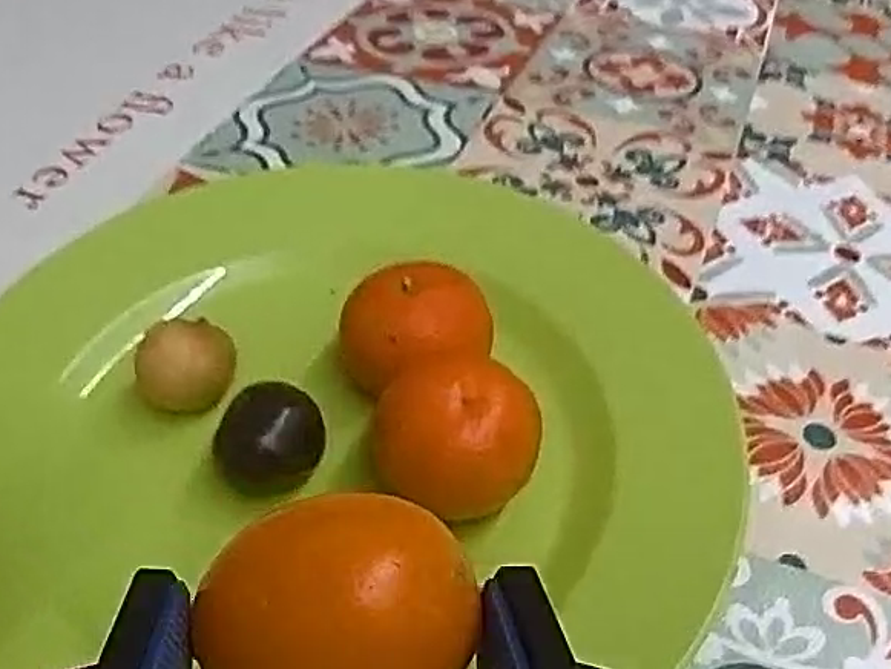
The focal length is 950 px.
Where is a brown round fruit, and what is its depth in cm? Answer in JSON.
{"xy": [187, 358], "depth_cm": 25.1}
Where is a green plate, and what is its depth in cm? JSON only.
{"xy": [77, 490], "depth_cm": 24.6}
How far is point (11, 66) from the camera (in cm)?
45.5
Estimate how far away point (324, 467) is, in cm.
24.8
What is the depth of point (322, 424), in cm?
23.8
